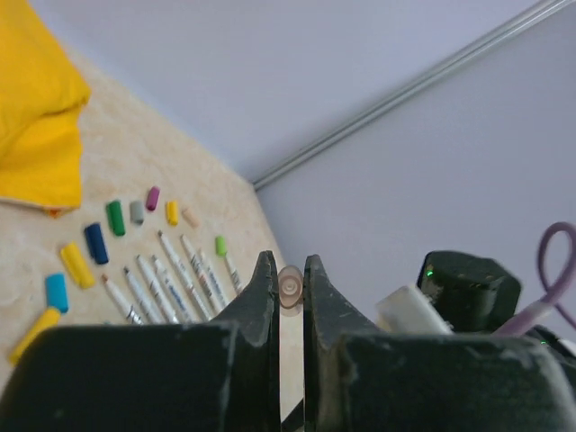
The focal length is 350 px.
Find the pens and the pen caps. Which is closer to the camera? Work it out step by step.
Pens: at (181, 268), depth: about 43.2 cm
Pen caps: at (95, 243), depth: about 32.7 cm
Comparison: 32.7 < 43.2
Closer: pen caps
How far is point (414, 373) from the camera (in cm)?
3.1
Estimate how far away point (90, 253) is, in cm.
32.5
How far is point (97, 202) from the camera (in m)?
0.372
